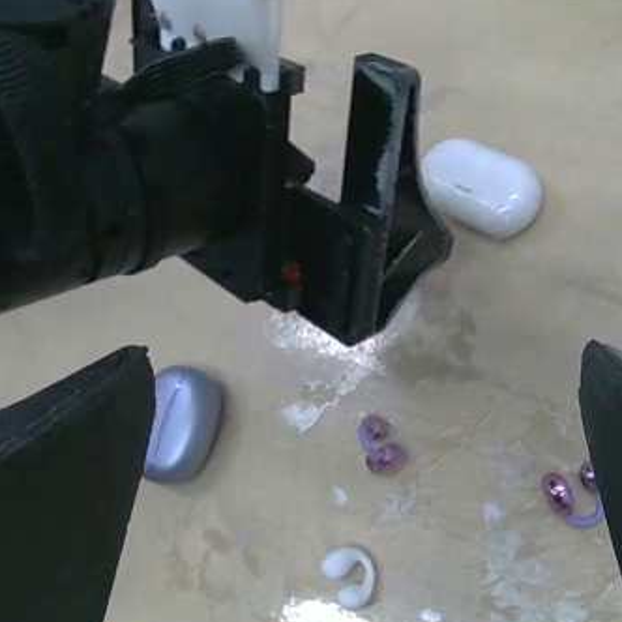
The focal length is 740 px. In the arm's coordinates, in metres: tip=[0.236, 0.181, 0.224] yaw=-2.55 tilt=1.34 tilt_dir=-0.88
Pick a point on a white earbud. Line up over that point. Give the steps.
White earbud: pixel (345, 559)
Going straight down, the gripper lands at: (560, 494)
Gap right in the image ≈ -0.105 m
Gap up in the image ≈ -0.021 m
Image right, in the arm's axes = (cos(yaw), sin(yaw)) = (cos(-2.55), sin(-2.55)) = (-0.830, -0.558)
Image up, in the arm's axes = (-sin(yaw), cos(yaw)) = (0.558, -0.830)
Move = gap right · image right + gap up · image up = -0.105 · (-0.830, -0.558) + (-0.021) · (0.558, -0.830) = (0.075, 0.076) m
New position = tip + move = (0.236, 0.181) + (0.075, 0.076) = (0.311, 0.257) m
Length of the move = √(0.075² + 0.076²) = 0.107 m
Already lined up (within 0.02 m)? 0.107 ≥ 0.02, so no
